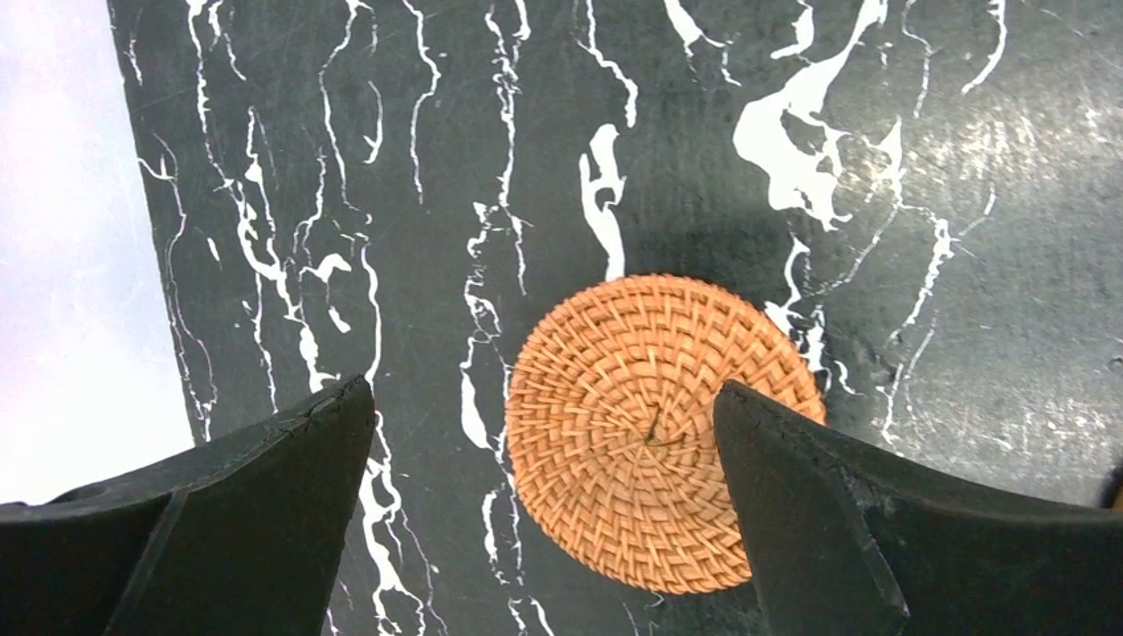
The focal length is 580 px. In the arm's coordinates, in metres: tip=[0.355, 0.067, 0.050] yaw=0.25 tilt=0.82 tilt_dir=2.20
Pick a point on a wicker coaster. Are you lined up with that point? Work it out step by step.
Wicker coaster: pixel (633, 351)
Going straight down, the gripper lands at: (578, 369)
Offset right in the image ≈ 0.016 m
Offset up in the image ≈ 0.007 m
Image right, in the arm's axes = (cos(yaw), sin(yaw)) = (cos(0.25), sin(0.25)) = (0.969, 0.247)
Image up, in the arm's axes = (-sin(yaw), cos(yaw)) = (-0.247, 0.969)
Move = offset right · image right + offset up · image up = 0.016 · (0.969, 0.247) + 0.007 · (-0.247, 0.969) = (0.014, 0.011) m
Target = tip + move = (0.355, 0.067) + (0.014, 0.011) = (0.369, 0.078) m
Length of the move = √(0.014² + 0.011²) = 0.018 m
Lined up (within 0.02 m)? 0.018 < 0.02, so yes
